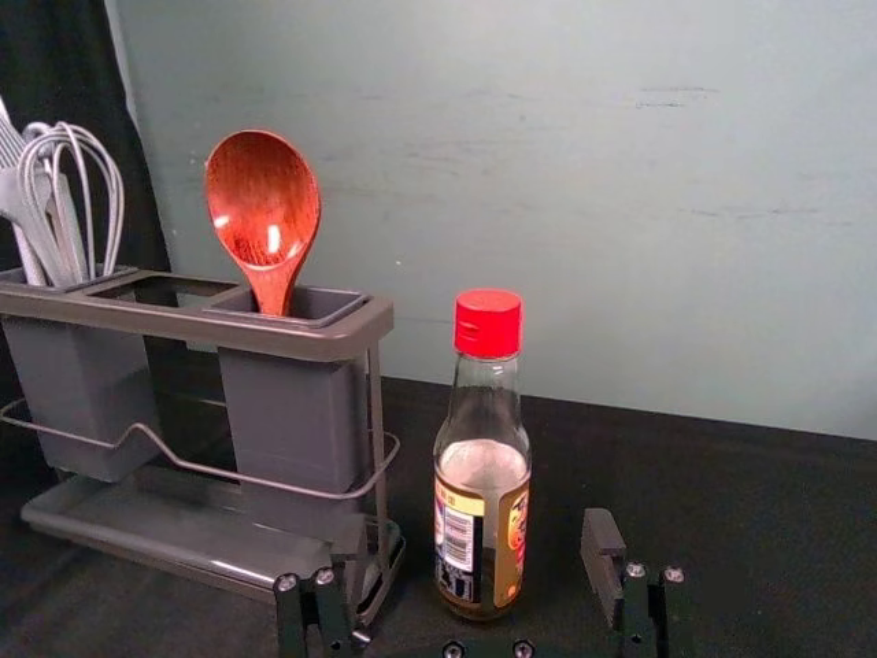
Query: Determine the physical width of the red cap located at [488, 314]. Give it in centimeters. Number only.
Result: 2.8
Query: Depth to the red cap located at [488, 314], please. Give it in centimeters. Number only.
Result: 22.2
